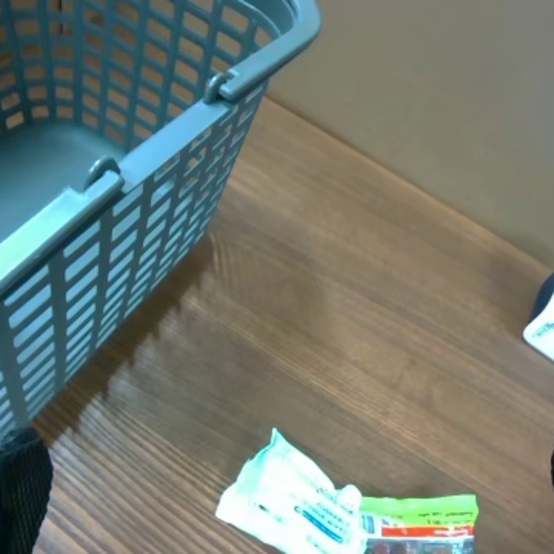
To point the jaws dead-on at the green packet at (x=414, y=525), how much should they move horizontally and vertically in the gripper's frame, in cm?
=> It's 9.3 cm to the right and 30.6 cm down.
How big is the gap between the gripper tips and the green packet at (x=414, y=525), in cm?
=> 38.7 cm in a straight line.
